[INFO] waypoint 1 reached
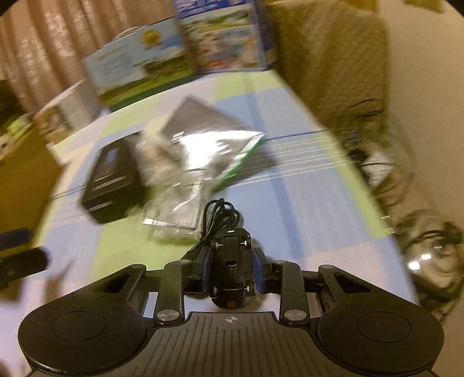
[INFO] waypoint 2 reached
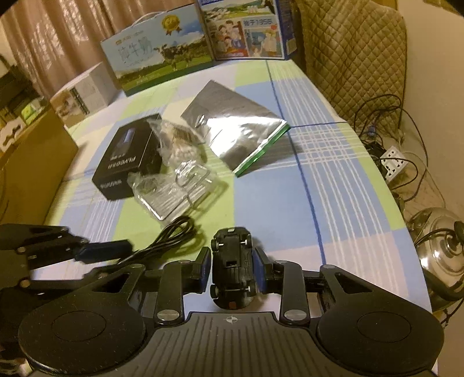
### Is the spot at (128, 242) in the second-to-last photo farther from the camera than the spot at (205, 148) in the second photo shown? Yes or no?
No.

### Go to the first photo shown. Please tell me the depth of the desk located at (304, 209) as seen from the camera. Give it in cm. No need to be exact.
20 cm.

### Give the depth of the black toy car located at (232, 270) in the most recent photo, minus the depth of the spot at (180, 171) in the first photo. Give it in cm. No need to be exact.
-12 cm.

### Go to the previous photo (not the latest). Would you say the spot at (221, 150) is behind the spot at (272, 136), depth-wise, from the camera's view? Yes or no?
No.

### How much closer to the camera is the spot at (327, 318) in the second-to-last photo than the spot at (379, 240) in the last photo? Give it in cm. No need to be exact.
10 cm.

